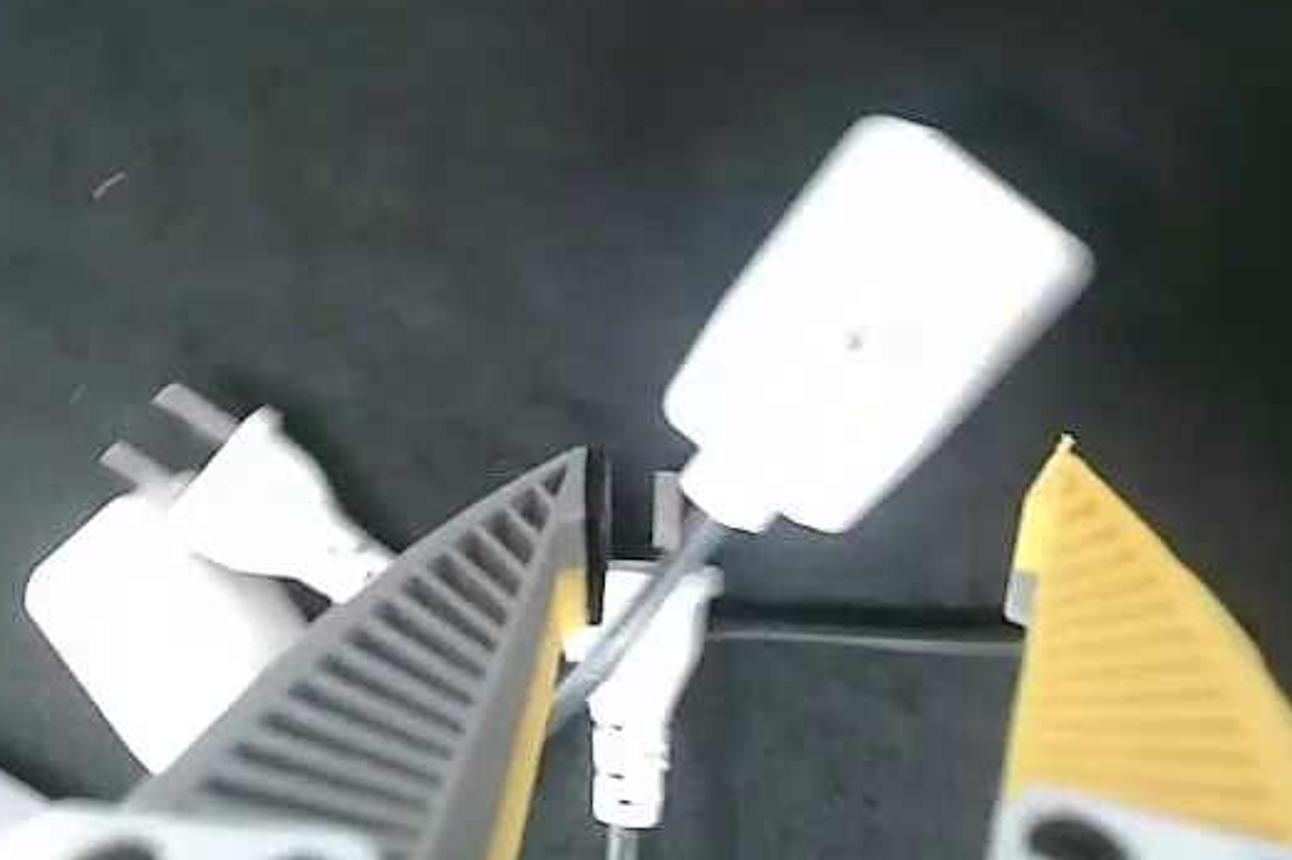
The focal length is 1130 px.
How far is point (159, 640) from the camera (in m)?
0.186
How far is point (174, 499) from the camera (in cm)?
18.6
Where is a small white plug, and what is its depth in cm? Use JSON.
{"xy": [256, 511], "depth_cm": 18.2}
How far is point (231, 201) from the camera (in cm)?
19.0
